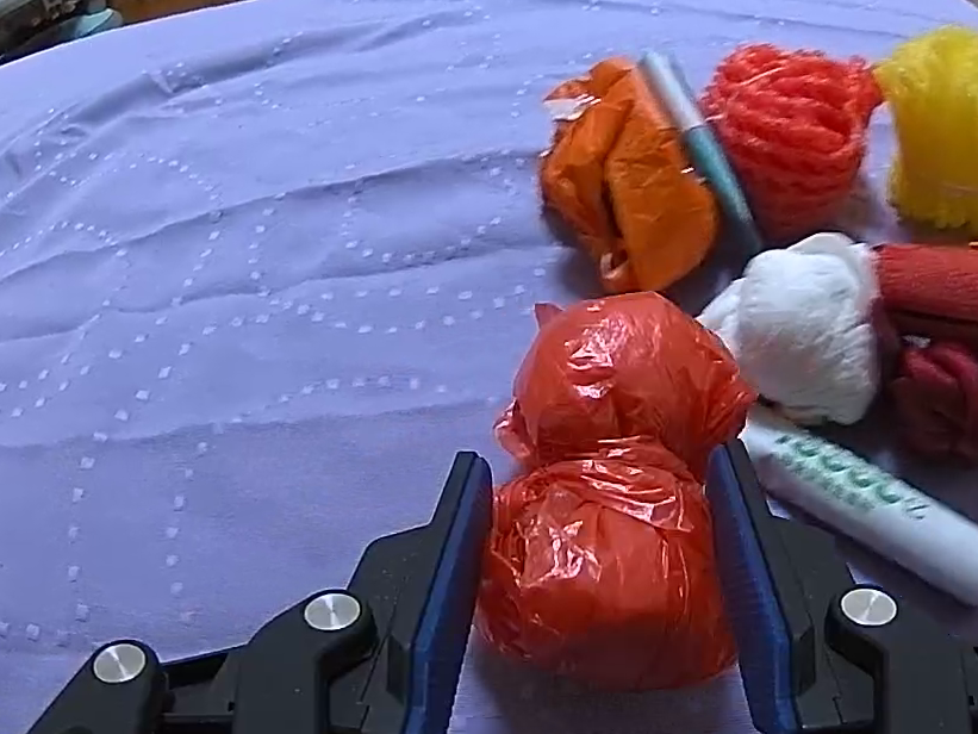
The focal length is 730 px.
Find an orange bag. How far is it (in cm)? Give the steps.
Position in the image: (617, 175)
Edges: (562, 217), (679, 144)
Size in pixels = √((679 − 562)² + (217 − 144)²) = 138 px
Actual size ≈ 3.7 cm
Depth = focal length × actual size / size in pixels = 730 × 3.7 / 138 = 19.6 cm
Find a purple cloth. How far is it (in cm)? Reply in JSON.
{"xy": [154, 321], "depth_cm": 19.1}
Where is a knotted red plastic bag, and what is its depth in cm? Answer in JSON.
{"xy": [597, 568], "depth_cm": 9.7}
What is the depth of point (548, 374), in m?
0.12
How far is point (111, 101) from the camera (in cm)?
28.8
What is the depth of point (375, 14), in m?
0.35
